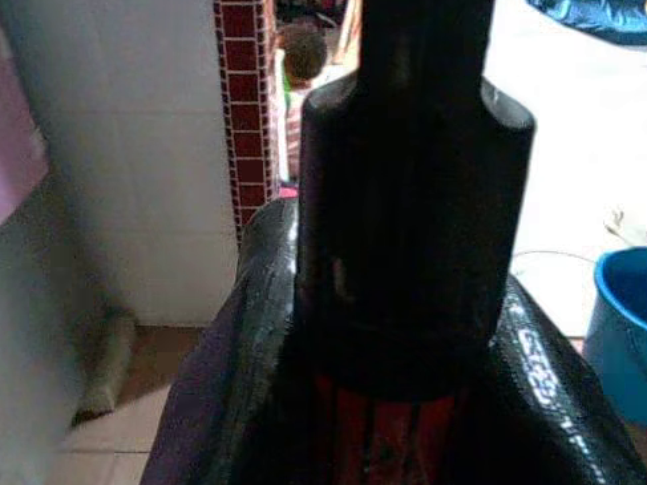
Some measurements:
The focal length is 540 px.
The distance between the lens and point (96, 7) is 753 millimeters.
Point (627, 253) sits 970 millimeters from the camera.
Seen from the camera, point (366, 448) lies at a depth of 65 millimeters.
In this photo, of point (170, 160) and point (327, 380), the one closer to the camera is point (327, 380).
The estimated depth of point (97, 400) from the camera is 951 millimeters.
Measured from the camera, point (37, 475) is 790 millimeters away.
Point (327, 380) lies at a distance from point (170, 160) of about 886 millimeters.
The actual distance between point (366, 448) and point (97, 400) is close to 1001 millimeters.
